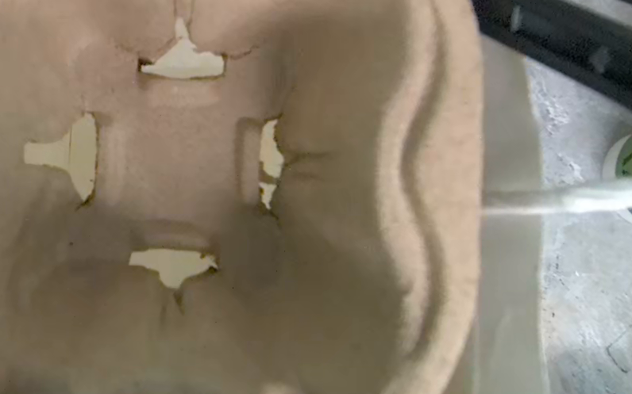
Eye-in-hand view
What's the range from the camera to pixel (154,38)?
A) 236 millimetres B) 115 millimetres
B) 115 millimetres
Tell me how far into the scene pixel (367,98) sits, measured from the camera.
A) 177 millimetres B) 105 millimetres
B) 105 millimetres
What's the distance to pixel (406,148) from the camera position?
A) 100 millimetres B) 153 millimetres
A) 100 millimetres
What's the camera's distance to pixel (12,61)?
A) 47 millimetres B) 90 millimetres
B) 90 millimetres
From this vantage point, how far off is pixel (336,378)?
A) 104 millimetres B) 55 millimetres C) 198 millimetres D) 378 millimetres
A) 104 millimetres
